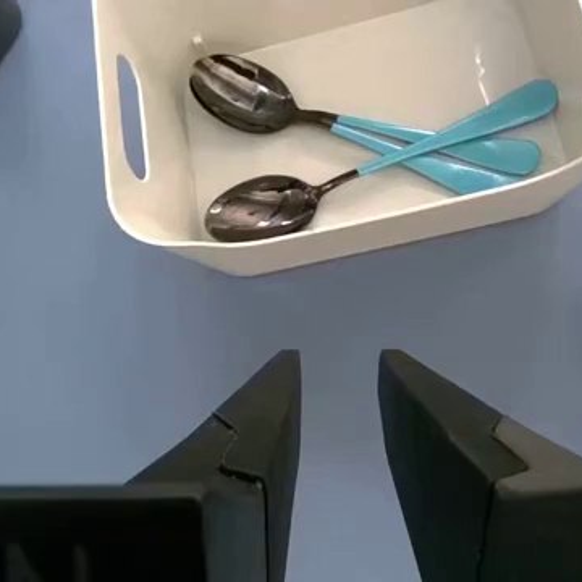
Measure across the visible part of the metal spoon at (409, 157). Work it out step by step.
Real size ≈ 17.0 cm
Opposite edges: (208, 228), (554, 107)
Apparent size = √((554 − 208)² + (228 − 107)²) = 367 px
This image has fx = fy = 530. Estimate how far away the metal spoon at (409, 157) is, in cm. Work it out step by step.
Distance = focal length × real size ÷ apparent size = 530 × 17.0 ÷ 367 = 24.6 cm
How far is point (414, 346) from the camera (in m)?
0.241
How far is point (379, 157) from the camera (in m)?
0.260
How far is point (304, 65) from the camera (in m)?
0.279
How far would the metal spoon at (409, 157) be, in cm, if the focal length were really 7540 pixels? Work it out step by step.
Distance = focal length × real size ÷ apparent size = 7540 × 17.0 ÷ 367 = 349.3 cm
